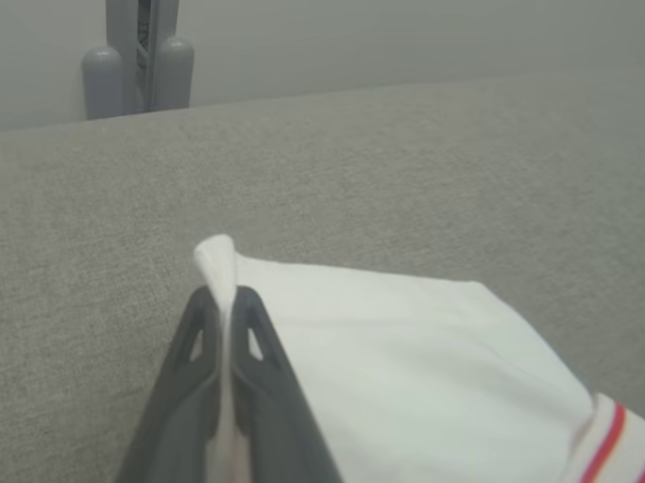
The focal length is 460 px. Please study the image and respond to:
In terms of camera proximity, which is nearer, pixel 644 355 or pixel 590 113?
pixel 644 355

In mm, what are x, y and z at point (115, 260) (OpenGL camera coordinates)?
(-68, -6, -143)

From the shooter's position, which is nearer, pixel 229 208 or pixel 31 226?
pixel 31 226

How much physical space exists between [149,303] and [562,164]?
23.7 cm

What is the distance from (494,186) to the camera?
0.787ft

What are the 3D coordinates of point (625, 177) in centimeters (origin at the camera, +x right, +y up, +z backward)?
(16.9, 3.5, -29.4)

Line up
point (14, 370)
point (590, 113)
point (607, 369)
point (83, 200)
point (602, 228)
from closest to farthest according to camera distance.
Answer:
point (14, 370) < point (83, 200) < point (607, 369) < point (602, 228) < point (590, 113)

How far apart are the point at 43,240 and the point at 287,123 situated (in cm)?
12.7

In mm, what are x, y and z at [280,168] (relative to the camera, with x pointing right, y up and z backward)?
(-18, 31, -200)

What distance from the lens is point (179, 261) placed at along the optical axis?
15.1 cm

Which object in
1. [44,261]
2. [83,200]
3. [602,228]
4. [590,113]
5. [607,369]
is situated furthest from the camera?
[590,113]

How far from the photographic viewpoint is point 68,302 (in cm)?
12.8

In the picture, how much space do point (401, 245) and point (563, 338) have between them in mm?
68

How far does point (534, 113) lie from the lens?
1.021 feet

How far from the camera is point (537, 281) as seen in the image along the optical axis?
20.4 cm

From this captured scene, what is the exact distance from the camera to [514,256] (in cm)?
20.9

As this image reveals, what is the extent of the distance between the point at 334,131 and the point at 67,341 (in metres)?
0.159

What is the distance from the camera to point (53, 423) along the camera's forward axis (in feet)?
0.346

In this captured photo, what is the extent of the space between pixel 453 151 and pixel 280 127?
0.295 ft

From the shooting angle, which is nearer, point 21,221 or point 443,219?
point 21,221

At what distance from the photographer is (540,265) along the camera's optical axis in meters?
0.211

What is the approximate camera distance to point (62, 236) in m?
0.142
